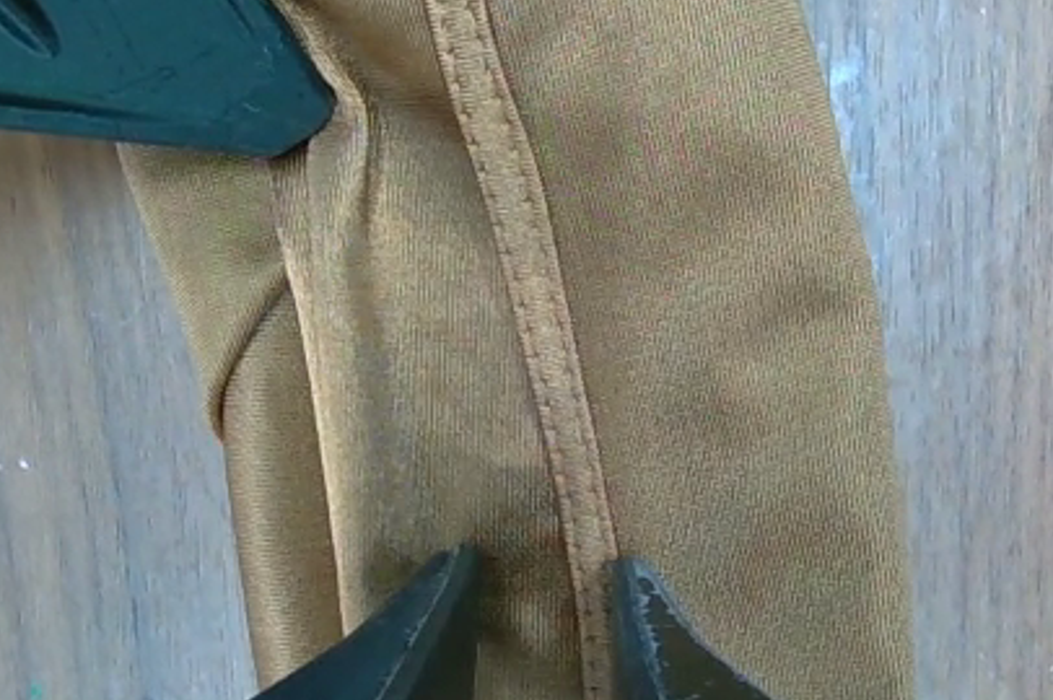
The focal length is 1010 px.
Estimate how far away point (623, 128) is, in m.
0.137
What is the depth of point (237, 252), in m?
0.147
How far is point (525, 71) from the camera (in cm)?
13.6
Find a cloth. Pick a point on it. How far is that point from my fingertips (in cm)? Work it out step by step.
Where the fingertips would meet: at (541, 580), depth ~ 14.8 cm
Cloth: at (543, 315), depth ~ 14.2 cm
Ahead = object depth - fingertip depth = 14.2 - 14.8 = -0.6 cm
Right of the fingertips ~ 0.1 cm
Down from the fingertips ~ -3.8 cm
Distance = sqrt(ahead**2 + right**2 + down**2) = sqrt((-0.6)**2 + 0.1**2 + (-3.8)**2) = 3.8 cm
